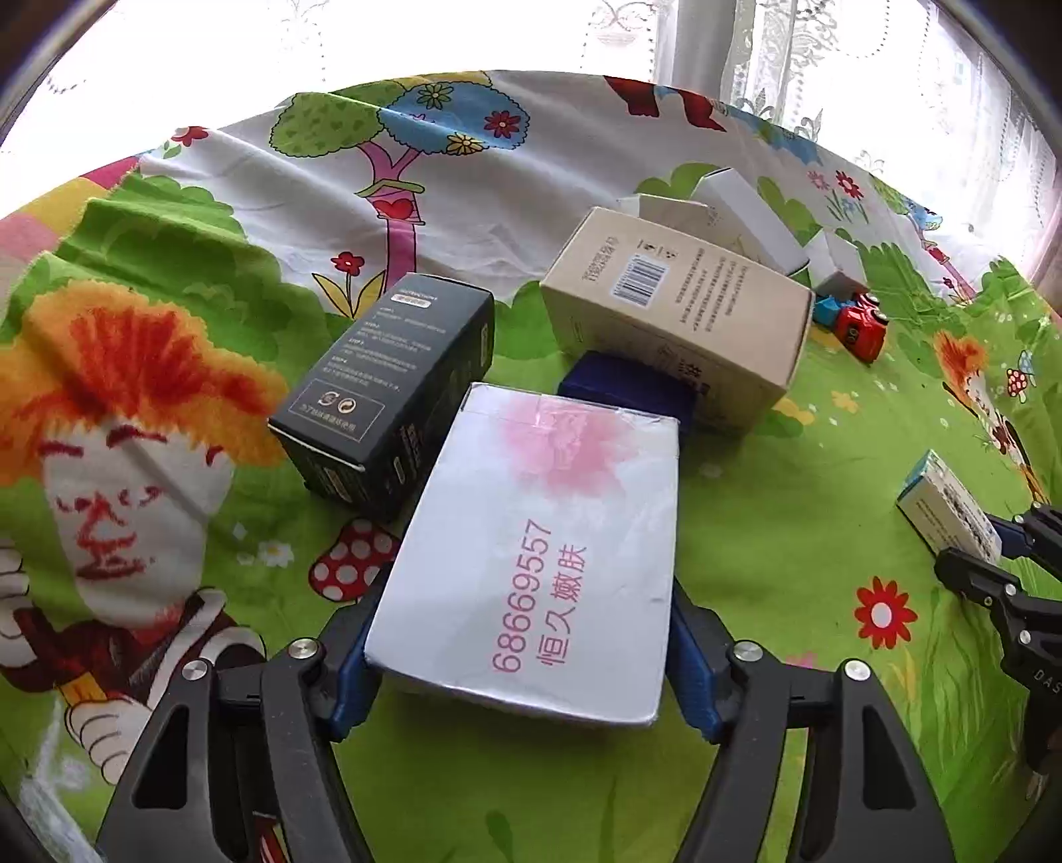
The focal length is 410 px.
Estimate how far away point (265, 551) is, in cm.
11.5
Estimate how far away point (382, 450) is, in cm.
10.7
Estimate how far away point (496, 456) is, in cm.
10.7
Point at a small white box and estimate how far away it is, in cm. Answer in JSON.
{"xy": [529, 591], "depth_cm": 8.6}
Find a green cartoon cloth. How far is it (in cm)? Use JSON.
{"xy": [182, 508], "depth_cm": 9.1}
